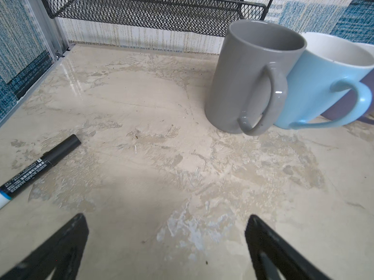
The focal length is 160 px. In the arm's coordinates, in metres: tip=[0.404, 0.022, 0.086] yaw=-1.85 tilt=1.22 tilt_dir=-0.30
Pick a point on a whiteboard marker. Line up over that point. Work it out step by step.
Whiteboard marker: at (15, 182)
Going straight down, the gripper lands at: (162, 248)
Error right in the image ≈ -0.147 m
Error up in the image ≈ 0.049 m
Image right, in the arm's axes = (cos(yaw), sin(yaw)) = (cos(-1.85), sin(-1.85)) = (-0.276, -0.961)
Image up, in the arm's axes = (-sin(yaw), cos(yaw)) = (0.961, -0.276)
Move = error right × image right + error up × image up = -0.147 × (-0.276, -0.961) + 0.049 × (0.961, -0.276) = (0.088, 0.128) m
New position = tip + move = (0.404, 0.022) + (0.088, 0.128) = (0.492, 0.150) m
Length of the move = √(0.088² + 0.128²) = 0.155 m
Lined up already (within 0.02 m)? 0.155 ≥ 0.02, so no
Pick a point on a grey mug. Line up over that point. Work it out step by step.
Grey mug: at (245, 75)
Going straight down, the gripper lands at: (162, 248)
Error right in the image ≈ 0.084 m
Error up in the image ≈ 0.129 m
Image right, in the arm's axes = (cos(yaw), sin(yaw)) = (cos(-1.85), sin(-1.85)) = (-0.276, -0.961)
Image up, in the arm's axes = (-sin(yaw), cos(yaw)) = (0.961, -0.276)
Move = error right × image right + error up × image up = 0.084 × (-0.276, -0.961) + 0.129 × (0.961, -0.276) = (0.101, -0.116) m
New position = tip + move = (0.404, 0.022) + (0.101, -0.116) = (0.505, -0.094) m
Length of the move = √(0.101² + (-0.116)²) = 0.154 m
Lined up already (within 0.02 m)? 0.154 ≥ 0.02, so no
